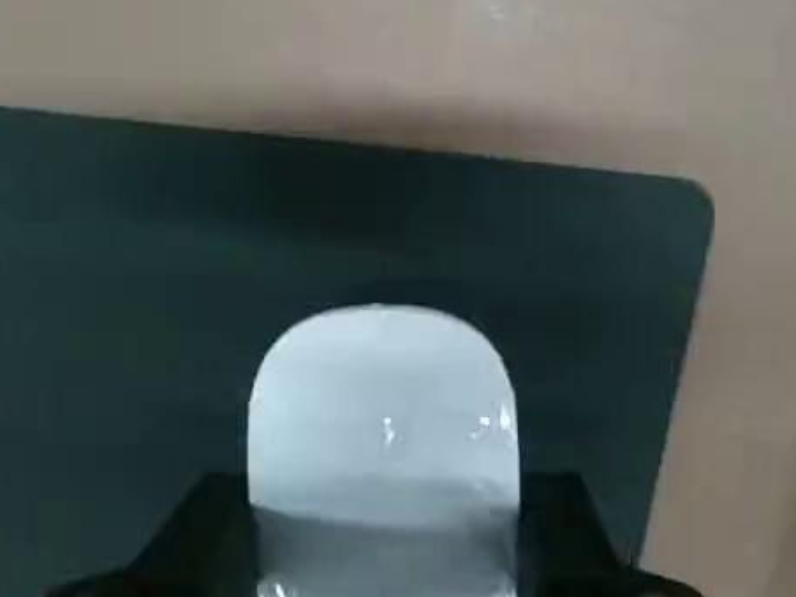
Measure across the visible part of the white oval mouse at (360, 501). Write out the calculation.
True size ≈ 5.2 cm
Edges: (252, 501), (518, 501)
Apparent size = 518 − 252 = 266 px
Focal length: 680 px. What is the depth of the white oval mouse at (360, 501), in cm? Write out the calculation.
Depth = focal length × true size / apparent size = 680 × 5.2 / 266 = 13.3 cm
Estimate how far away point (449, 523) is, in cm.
13.4
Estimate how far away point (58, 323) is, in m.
0.193
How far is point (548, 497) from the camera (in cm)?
13.3
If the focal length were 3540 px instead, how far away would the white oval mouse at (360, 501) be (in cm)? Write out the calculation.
Depth = focal length × true size / apparent size = 3540 × 5.2 / 266 = 69.2 cm
